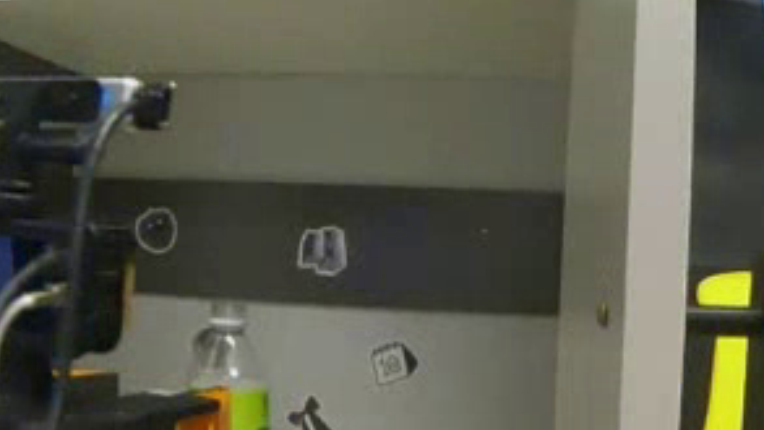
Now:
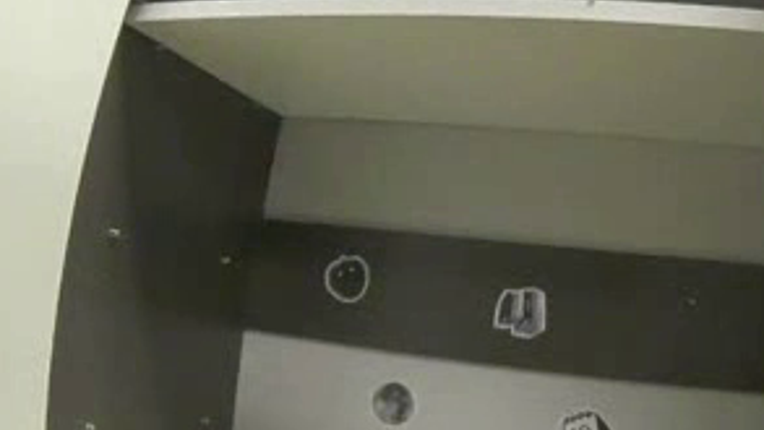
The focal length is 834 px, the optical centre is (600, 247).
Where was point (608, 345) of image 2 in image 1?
[407, 277]
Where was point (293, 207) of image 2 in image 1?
[99, 164]
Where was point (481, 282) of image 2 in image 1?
[282, 225]
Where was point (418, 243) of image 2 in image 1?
[219, 193]
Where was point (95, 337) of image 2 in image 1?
out of view
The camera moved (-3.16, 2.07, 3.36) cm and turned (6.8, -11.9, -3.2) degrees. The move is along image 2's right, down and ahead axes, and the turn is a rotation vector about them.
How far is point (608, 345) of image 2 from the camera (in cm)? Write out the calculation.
Same point in image 1: (407, 277)
Lens distortion: too large to triangulate
Depth ≈ 72.0 cm
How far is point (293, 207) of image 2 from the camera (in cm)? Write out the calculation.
Same point in image 1: (99, 164)
Lens distortion: too large to triangulate
Depth ≈ 77.3 cm
